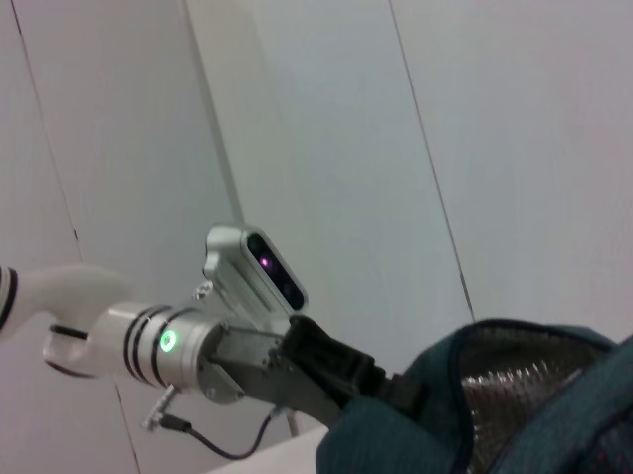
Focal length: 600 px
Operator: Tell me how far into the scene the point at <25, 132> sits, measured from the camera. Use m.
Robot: about 1.30 m
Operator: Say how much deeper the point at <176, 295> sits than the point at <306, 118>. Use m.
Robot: about 0.40 m
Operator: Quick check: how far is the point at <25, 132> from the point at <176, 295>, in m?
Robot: about 0.47 m
